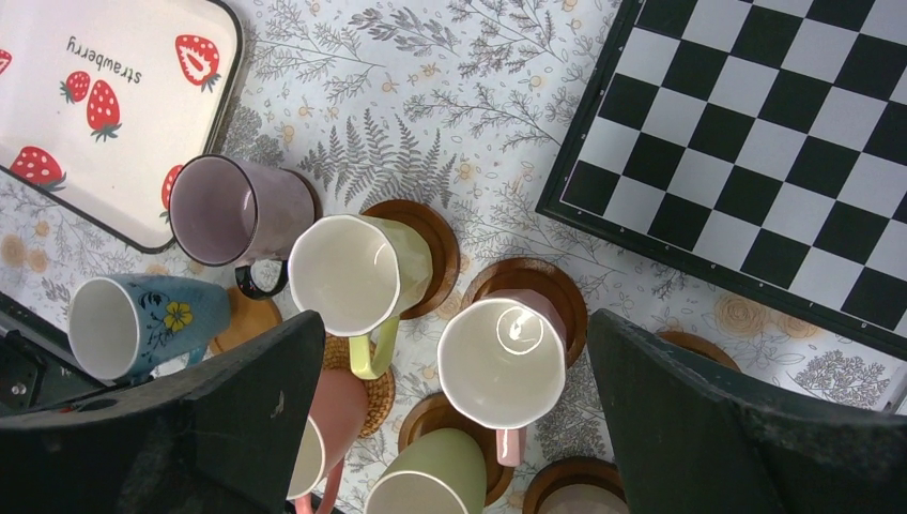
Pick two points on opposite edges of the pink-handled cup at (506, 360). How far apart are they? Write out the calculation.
Physical size ≈ 8.2 cm
Opposite edges: (465, 309), (548, 411)
Apparent size = √((548 - 465)² + (411 - 309)²) = 132 px
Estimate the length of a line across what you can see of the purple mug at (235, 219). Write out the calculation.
Physical size ≈ 9.0 cm
Opposite edges: (215, 266), (260, 165)
Apparent size = √((260 - 215)² + (266 - 165)²) = 111 px
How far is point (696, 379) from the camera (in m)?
0.087
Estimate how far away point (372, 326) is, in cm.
30.9
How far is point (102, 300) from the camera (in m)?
0.367
